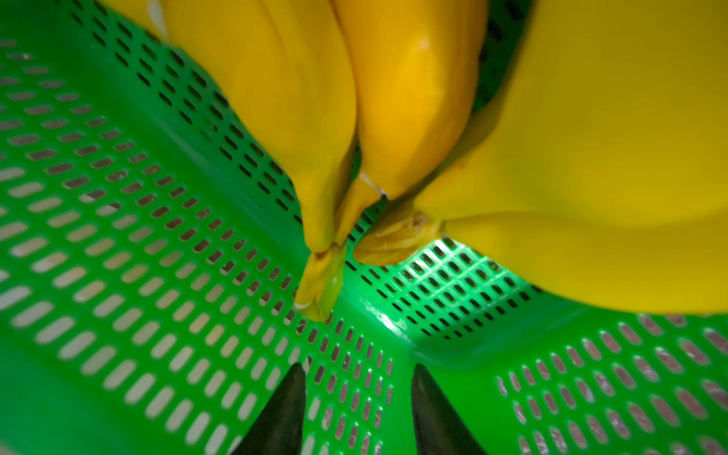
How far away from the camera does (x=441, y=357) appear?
15.4cm

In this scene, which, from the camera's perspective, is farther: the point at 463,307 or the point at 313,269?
the point at 463,307

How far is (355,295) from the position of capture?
0.147 metres

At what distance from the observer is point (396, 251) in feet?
0.273

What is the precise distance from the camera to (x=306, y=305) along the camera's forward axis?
0.103 meters

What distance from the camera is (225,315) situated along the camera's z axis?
109 mm

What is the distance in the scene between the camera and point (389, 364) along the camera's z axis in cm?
14.5

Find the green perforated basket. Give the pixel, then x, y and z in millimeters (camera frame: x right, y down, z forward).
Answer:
(157, 275), at (-80, 17, 103)

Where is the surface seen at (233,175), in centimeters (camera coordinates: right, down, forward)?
(-6.3, -2.6, 13.1)

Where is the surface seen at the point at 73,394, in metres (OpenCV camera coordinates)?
(-0.086, 0.047, 0.077)

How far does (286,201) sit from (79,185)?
0.264 feet

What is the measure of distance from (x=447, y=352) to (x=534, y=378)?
0.142ft

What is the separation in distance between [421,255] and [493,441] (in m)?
0.089

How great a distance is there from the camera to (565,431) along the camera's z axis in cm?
10.5

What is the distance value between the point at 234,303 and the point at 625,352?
0.536 ft

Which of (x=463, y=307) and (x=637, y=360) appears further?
(x=463, y=307)

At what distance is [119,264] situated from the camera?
98 millimetres

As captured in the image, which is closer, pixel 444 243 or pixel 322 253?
pixel 322 253
